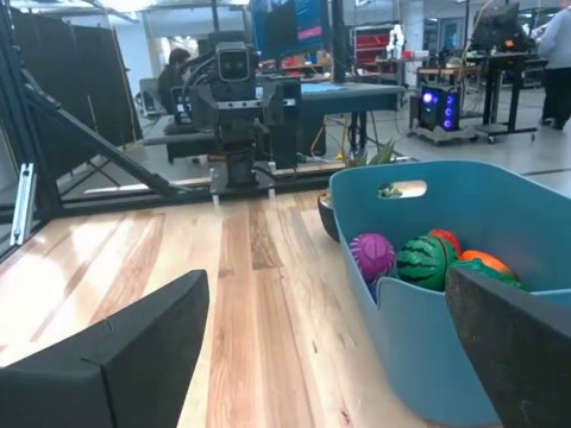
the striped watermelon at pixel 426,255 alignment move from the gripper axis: 0.122 m to the right; 0.114 m down
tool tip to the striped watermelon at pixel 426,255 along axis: 0.250 m
